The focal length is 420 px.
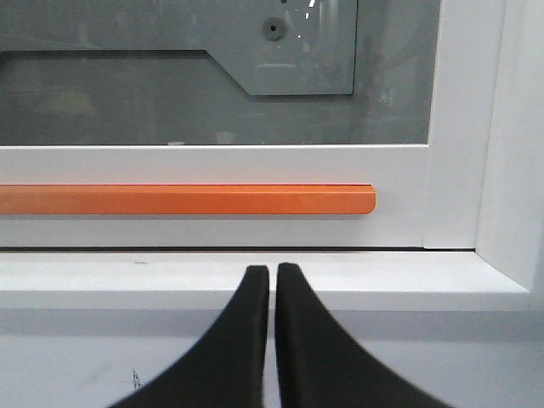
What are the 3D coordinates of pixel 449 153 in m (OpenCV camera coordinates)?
(0.165, -0.035, 0.400)

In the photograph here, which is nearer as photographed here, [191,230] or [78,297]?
[78,297]

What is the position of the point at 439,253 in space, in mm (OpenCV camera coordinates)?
(165, 63, 423)

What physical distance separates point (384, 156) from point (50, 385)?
38.9 cm

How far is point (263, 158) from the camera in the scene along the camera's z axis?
16.07 inches

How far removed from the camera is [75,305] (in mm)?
378

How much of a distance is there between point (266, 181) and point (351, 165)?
8.4 cm

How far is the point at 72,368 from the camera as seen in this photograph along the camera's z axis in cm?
40.1

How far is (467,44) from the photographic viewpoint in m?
0.376

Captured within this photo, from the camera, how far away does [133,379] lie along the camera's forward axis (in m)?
0.403

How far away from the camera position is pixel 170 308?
0.378 meters

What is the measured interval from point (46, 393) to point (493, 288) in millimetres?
427

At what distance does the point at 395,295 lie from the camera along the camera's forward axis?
36.6 centimetres

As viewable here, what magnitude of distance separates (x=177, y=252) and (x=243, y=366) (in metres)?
0.365

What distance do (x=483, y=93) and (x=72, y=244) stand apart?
420 millimetres

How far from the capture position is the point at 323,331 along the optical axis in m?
0.083

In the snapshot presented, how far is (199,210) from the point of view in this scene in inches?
15.70

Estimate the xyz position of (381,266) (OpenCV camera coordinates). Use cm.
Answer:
(10.2, 7.2, 40.0)

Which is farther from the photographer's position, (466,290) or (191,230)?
(191,230)

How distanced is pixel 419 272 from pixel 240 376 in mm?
356
